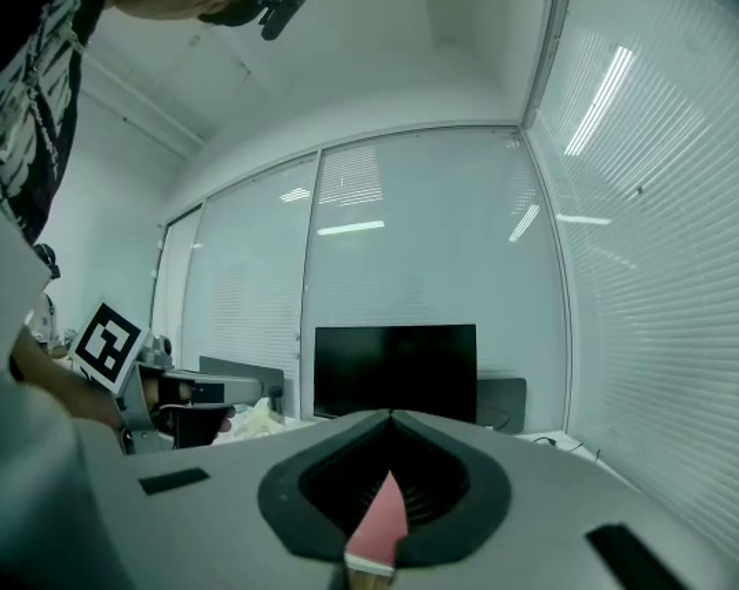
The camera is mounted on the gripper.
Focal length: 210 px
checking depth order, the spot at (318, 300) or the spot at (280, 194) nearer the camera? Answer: The spot at (318, 300).
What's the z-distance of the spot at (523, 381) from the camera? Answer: About 25.3 inches.
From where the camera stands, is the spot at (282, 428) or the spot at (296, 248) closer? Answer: The spot at (282, 428).
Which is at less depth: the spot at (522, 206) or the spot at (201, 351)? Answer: The spot at (522, 206).
